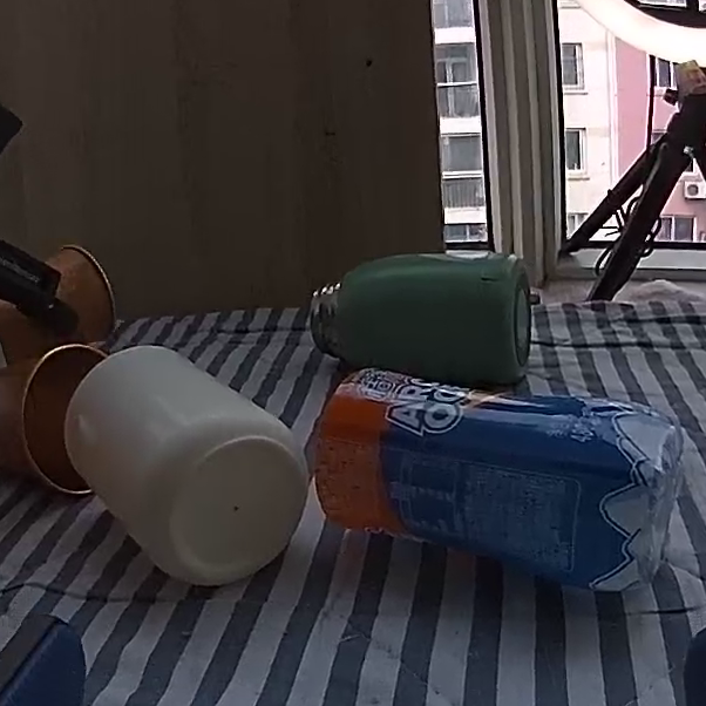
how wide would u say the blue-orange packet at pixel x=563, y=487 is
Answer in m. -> 0.056 meters
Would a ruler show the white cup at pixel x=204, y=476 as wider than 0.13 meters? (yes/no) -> No
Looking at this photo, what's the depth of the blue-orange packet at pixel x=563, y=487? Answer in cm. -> 22.1 centimeters
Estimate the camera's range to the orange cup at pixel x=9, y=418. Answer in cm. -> 30.9 centimeters
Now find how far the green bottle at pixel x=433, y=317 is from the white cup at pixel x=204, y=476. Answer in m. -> 0.194 meters
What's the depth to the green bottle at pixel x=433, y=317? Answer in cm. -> 39.9 centimeters
